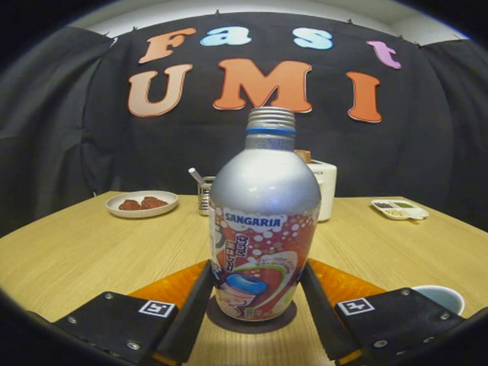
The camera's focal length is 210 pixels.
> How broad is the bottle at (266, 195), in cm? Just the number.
6
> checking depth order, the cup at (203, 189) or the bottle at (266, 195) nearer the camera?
bottle
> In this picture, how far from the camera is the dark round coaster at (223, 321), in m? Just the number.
0.15
